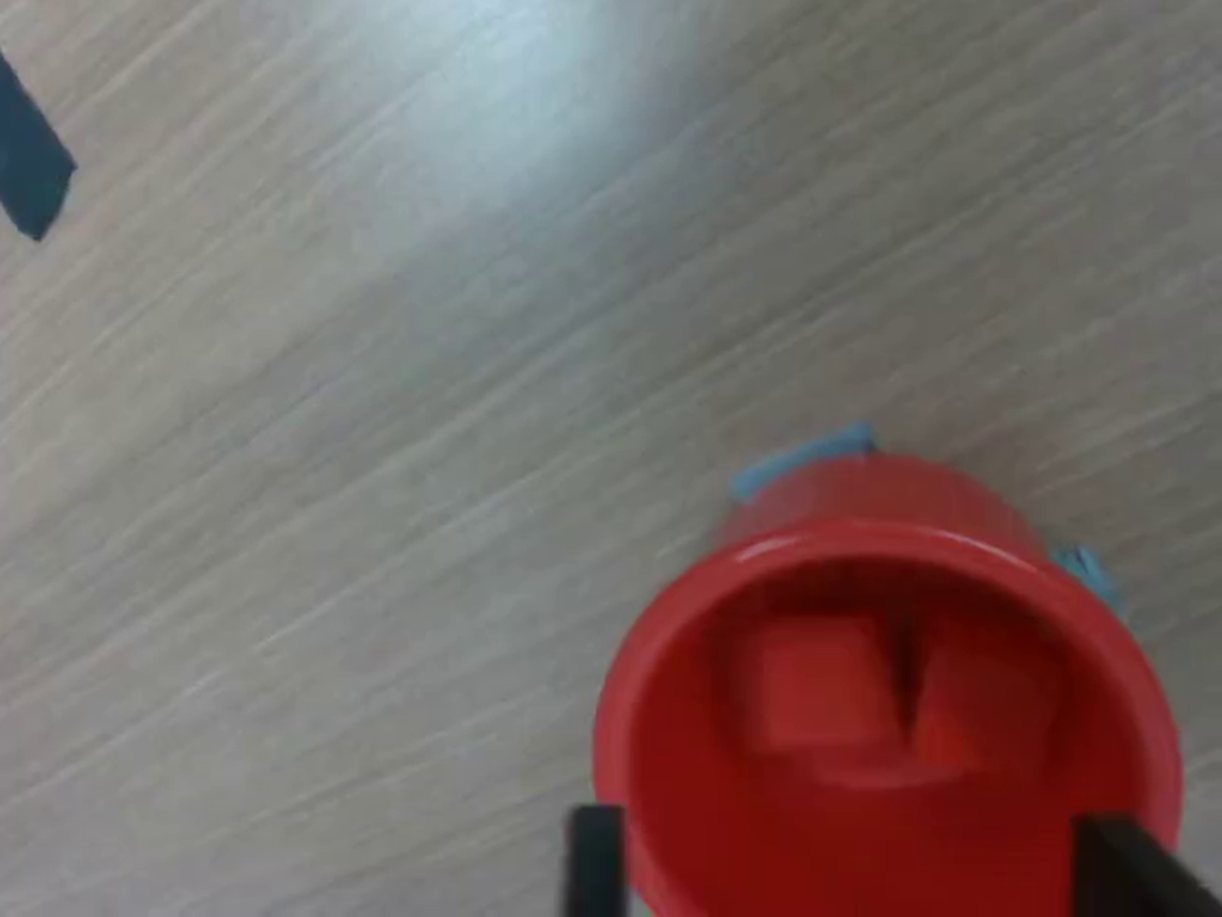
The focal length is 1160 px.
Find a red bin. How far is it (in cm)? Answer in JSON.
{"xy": [650, 767], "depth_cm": 21.4}
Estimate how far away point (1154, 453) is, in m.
0.244
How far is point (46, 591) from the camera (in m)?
0.312
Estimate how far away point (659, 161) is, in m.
0.249
